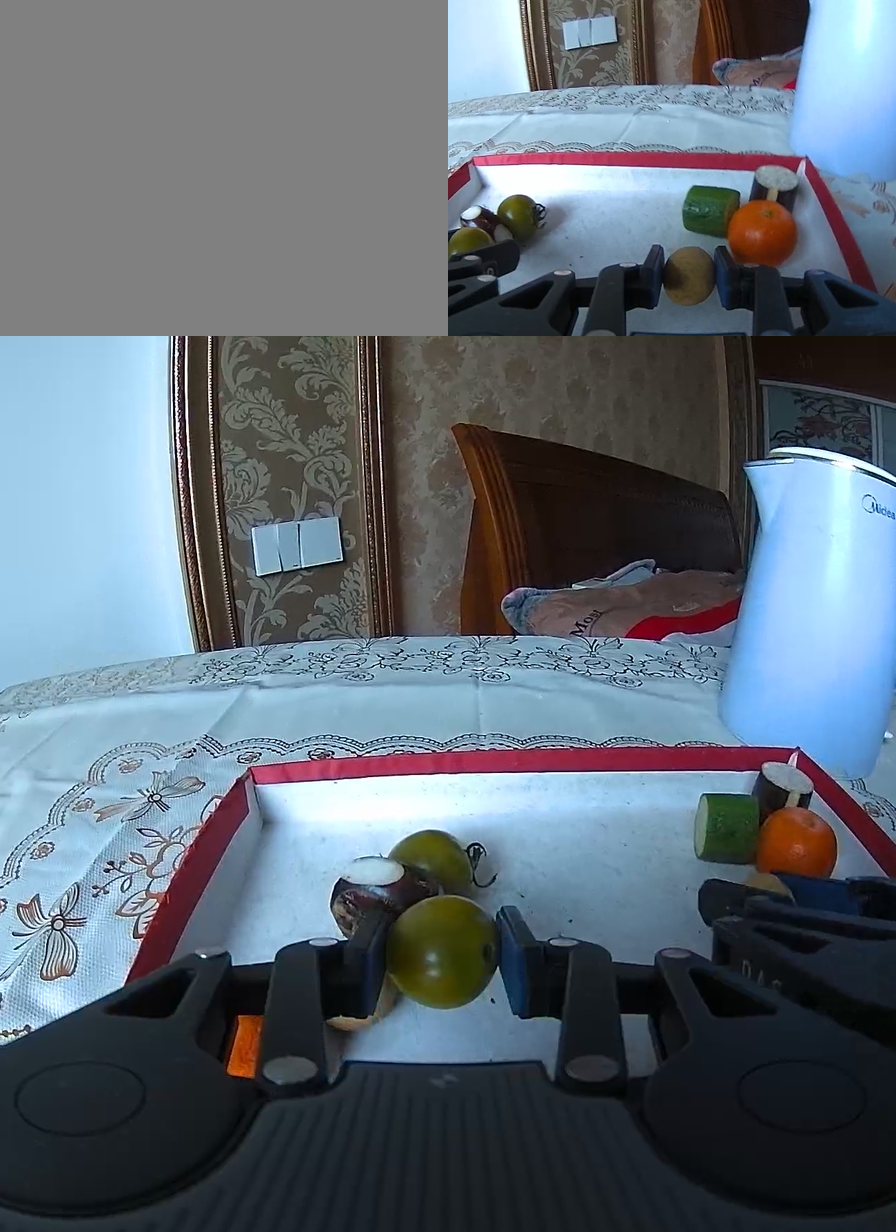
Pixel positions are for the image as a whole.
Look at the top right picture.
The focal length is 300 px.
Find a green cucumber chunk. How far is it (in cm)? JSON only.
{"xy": [710, 211], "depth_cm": 18.9}
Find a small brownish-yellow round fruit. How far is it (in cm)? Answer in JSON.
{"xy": [689, 281], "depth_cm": 12.0}
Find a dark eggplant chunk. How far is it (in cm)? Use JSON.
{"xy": [775, 186], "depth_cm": 19.5}
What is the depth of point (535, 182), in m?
0.253
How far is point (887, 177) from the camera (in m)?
0.267
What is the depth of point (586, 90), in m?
0.552
